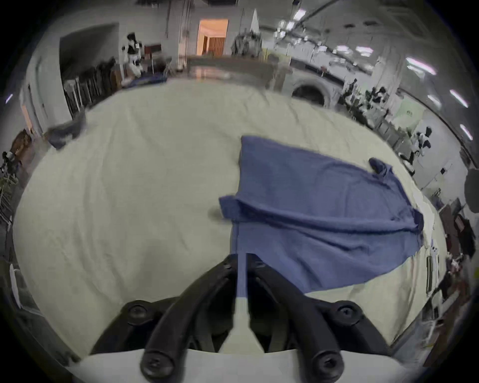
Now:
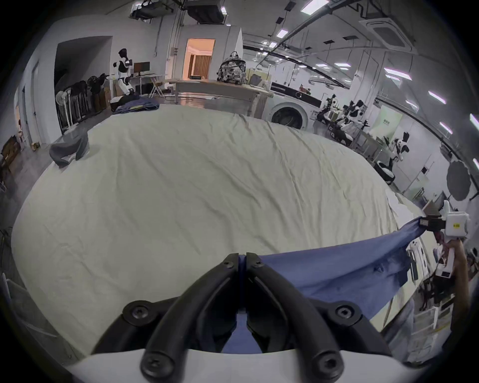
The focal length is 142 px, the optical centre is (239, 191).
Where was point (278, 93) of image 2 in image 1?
[297, 70]
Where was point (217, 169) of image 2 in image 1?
[227, 141]
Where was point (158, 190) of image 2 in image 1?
[151, 166]
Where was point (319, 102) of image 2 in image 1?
[342, 82]
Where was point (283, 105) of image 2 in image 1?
[304, 82]
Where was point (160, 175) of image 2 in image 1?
[155, 149]
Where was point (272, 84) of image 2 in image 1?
[292, 61]
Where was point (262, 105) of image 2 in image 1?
[281, 81]
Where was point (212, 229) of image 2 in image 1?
[214, 219]
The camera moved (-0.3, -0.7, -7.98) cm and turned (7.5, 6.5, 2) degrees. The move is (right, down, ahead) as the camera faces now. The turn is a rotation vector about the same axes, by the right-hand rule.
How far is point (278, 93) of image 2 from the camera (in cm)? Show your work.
Match in image 1: (297, 70)
Lens distortion: too large to triangulate
Estimated depth ≈ 113.3 cm
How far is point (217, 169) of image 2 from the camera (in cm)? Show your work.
Match in image 1: (227, 141)
Lens distortion: small
With the camera's turn undone = (227, 141) rotated by (-7.5, -6.5, -2) degrees = (210, 161)
Parallax in y = 161 - 169 = -8 px, too small to triangulate
Estimated depth ≈ 37.7 cm
